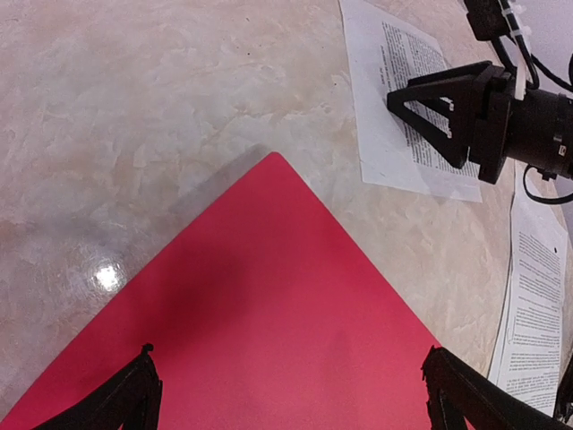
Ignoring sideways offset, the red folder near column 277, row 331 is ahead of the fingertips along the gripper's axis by 5 centimeters.
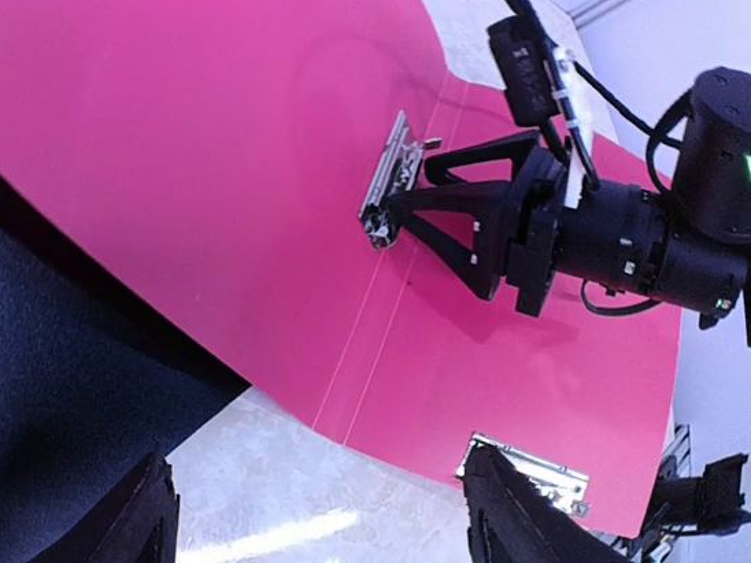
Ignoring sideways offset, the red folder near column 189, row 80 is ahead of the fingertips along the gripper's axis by 13 centimeters.
